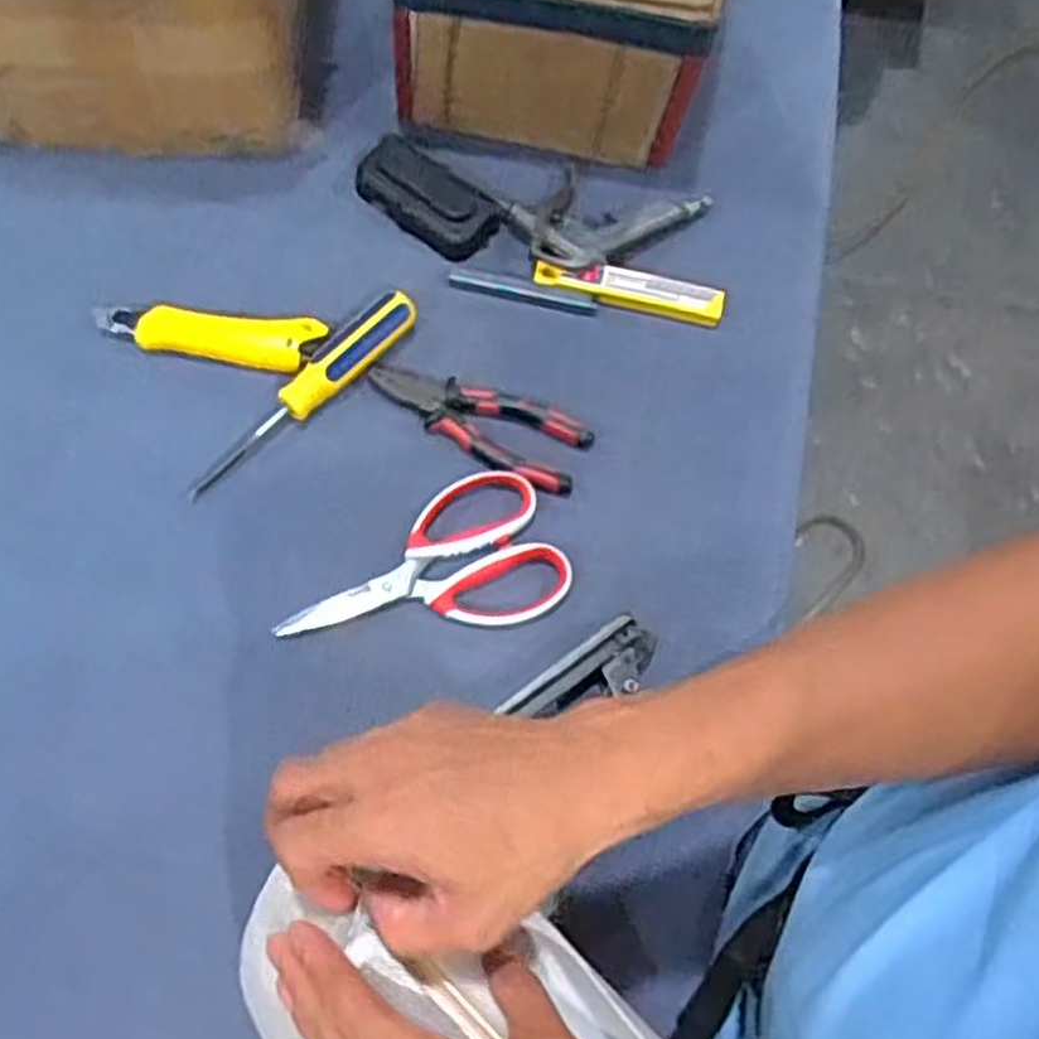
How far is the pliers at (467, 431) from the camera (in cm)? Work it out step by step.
Edges: (379, 364), (587, 450)
Real size across the view: about 15.2 cm
Apparent size = sqrt((587 - 379)^2 + (450 - 364)^2) = 225 px
Focal length: about 930 px
Distance = focal length * real size / apparent size = 930 * 15.2 / 225 = 62.8 cm
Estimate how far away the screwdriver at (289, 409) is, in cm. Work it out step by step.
Edges: (190, 492), (413, 302)
Real size across the view: about 19.8 cm
Apparent size = sqrt((413 - 190)^2 + (492 - 302)^2) = 293 px
Distance = focal length * real size / apparent size = 930 * 19.8 / 293 = 62.8 cm
